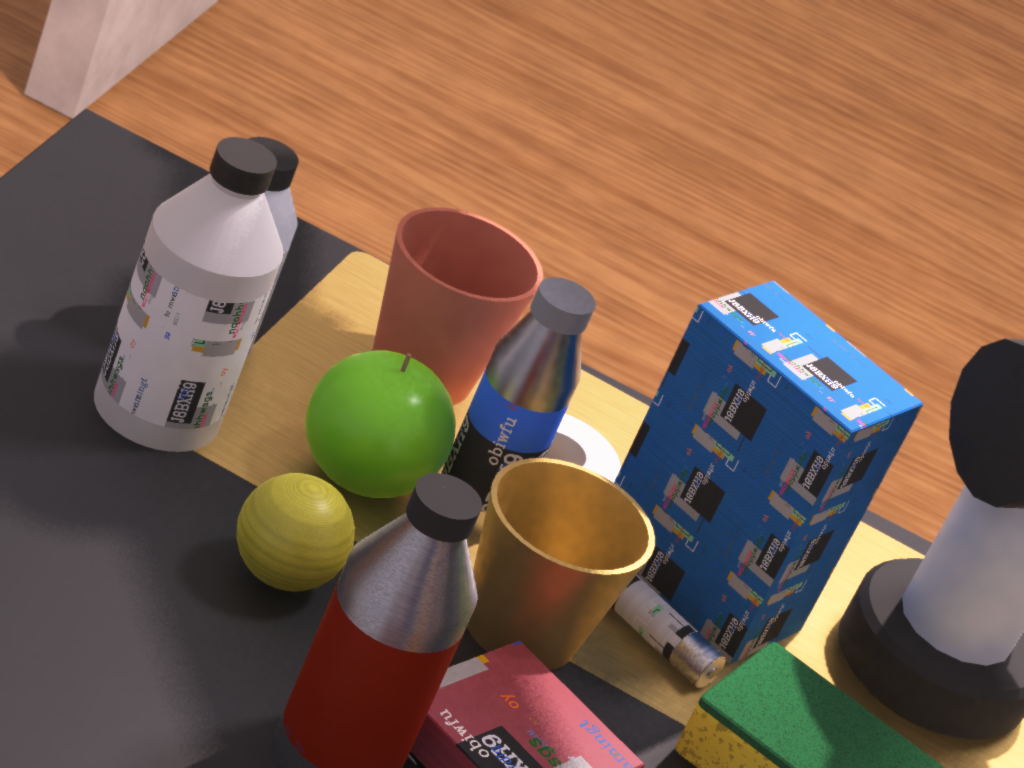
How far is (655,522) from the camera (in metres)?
1.470

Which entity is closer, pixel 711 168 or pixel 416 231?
pixel 416 231

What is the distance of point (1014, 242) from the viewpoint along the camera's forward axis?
11.116 ft

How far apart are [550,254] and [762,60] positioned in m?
0.667

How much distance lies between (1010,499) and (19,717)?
1.602 feet

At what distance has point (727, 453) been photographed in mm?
1428

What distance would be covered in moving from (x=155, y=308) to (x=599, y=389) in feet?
1.052

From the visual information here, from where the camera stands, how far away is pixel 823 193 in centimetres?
331.8

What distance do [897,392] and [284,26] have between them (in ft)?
6.125

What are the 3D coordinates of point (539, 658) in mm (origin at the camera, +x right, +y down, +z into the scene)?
(13, 134, 1394)

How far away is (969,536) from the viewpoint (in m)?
1.442

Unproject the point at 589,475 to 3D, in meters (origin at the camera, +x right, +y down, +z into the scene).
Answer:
(0.038, 0.045, 1.415)

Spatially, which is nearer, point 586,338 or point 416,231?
point 416,231

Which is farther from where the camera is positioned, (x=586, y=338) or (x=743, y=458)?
(x=586, y=338)

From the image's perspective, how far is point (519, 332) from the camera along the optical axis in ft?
4.665

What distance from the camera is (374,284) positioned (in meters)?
1.627

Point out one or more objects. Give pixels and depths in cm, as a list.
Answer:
- battery (669, 633): 143.3 cm
- cup (444, 311): 150.4 cm

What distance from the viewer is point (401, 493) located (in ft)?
4.747
